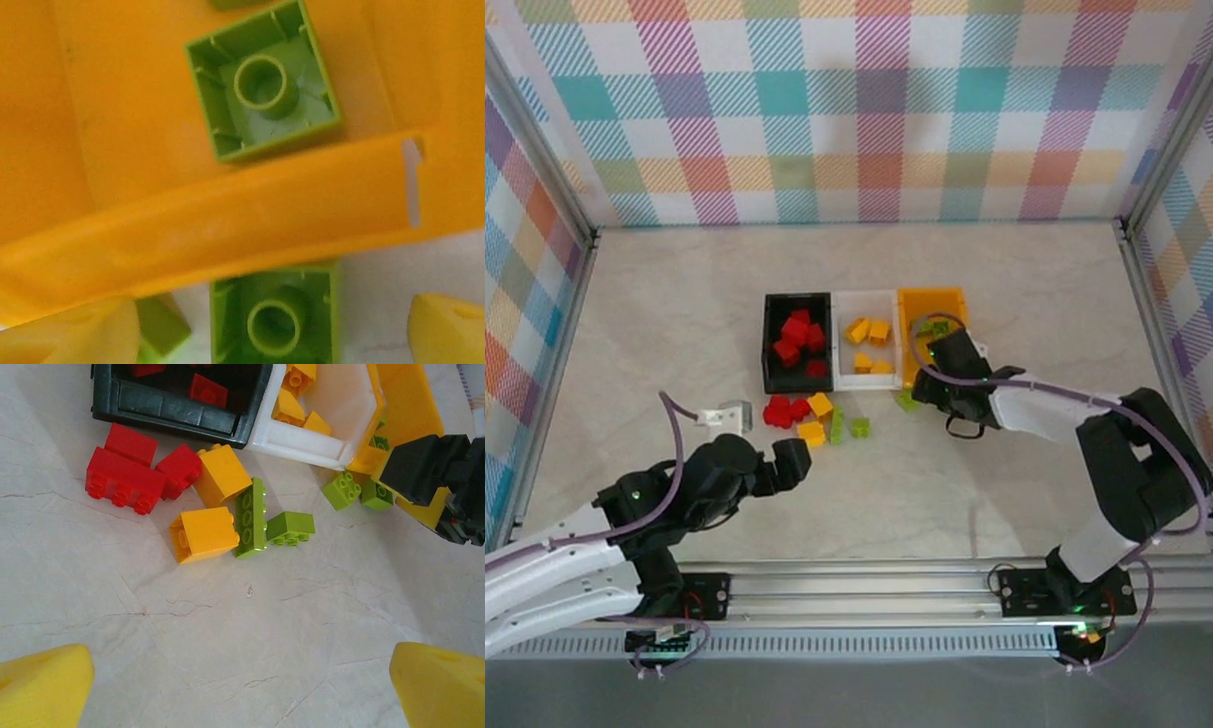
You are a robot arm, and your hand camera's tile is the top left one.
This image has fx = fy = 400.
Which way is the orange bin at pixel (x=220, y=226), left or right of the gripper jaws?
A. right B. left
B.
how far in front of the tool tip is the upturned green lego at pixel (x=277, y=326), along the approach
0.8 centimeters
